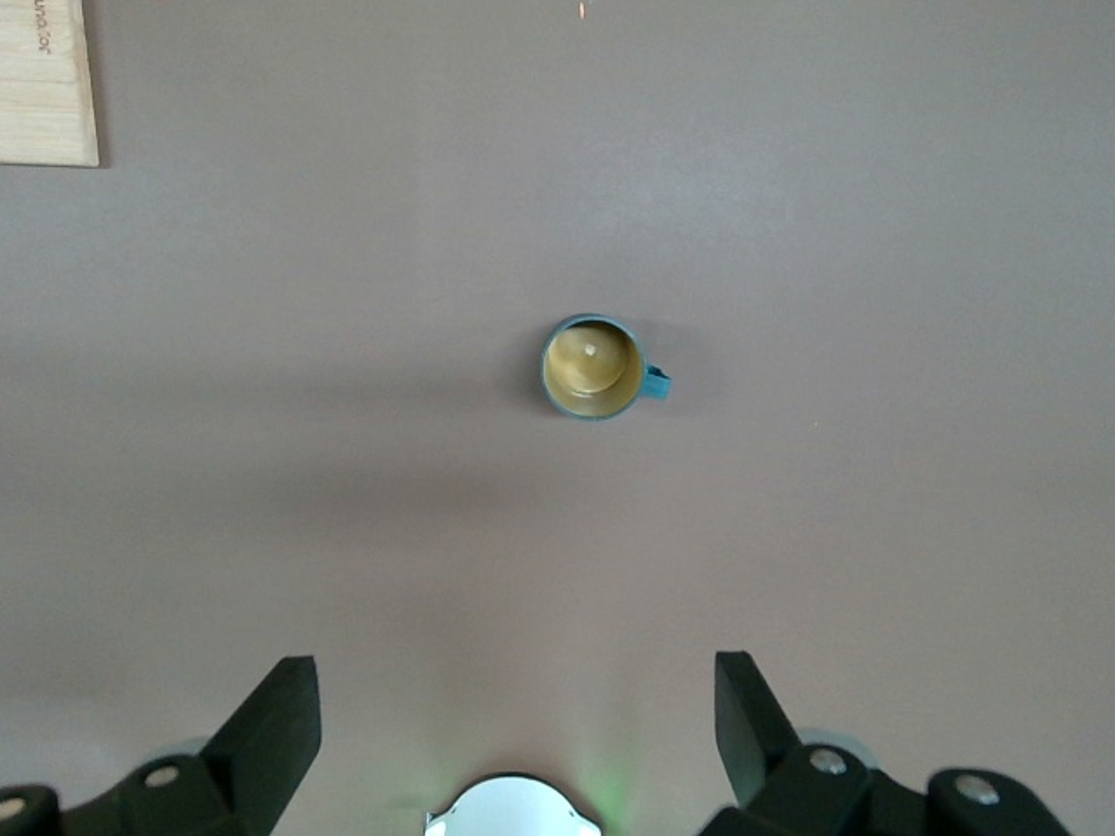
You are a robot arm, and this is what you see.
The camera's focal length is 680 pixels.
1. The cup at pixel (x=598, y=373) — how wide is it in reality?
About 9.3 centimetres
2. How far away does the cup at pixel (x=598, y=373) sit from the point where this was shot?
About 61.3 centimetres
